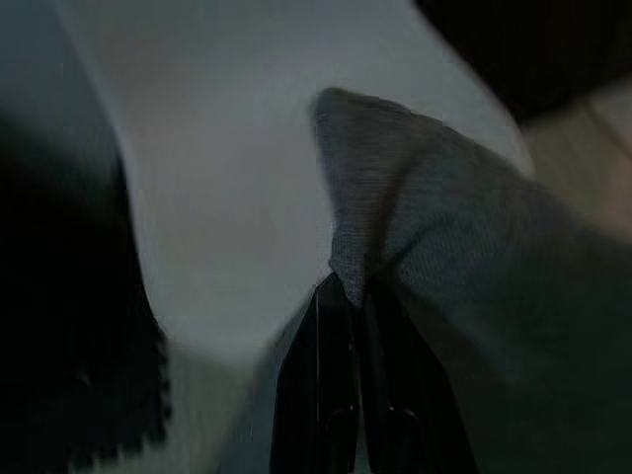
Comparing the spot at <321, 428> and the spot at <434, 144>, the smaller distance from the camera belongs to the spot at <321, 428>.
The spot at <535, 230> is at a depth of 10.8 cm.
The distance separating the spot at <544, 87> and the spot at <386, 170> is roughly 89.9 cm.
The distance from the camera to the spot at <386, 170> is 10.4 cm.
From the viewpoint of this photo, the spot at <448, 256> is 10.4 cm away.
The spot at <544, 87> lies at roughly 82.7 cm from the camera.
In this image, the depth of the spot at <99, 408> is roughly 81.2 cm.
